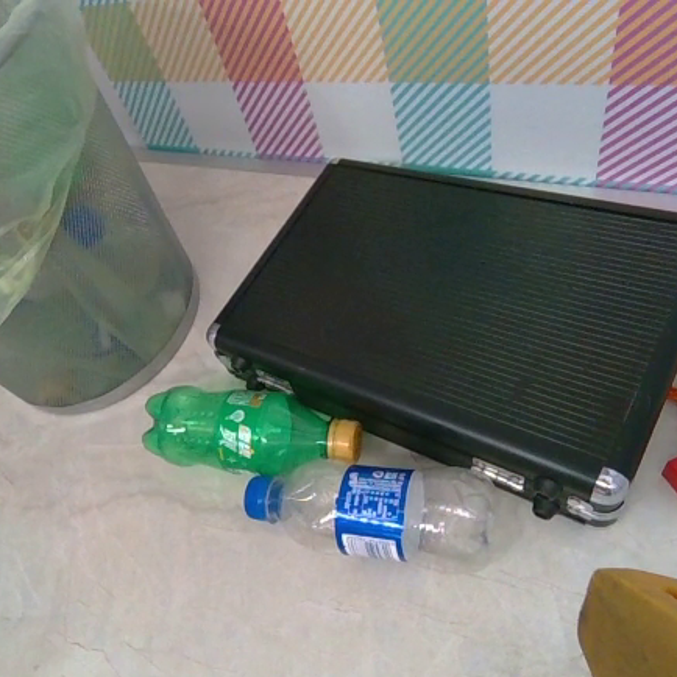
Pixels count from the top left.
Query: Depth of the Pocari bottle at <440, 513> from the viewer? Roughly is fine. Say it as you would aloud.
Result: Thirty-five centimetres.
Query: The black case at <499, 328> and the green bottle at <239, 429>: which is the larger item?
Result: The black case.
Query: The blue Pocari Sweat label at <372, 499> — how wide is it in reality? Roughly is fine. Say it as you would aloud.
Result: Four centimetres.
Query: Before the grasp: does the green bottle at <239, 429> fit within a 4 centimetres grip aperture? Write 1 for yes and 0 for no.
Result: 0
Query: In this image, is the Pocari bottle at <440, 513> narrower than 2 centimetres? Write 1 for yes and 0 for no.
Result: 0
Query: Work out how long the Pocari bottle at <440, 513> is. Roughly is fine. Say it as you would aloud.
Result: Seventeen centimetres.
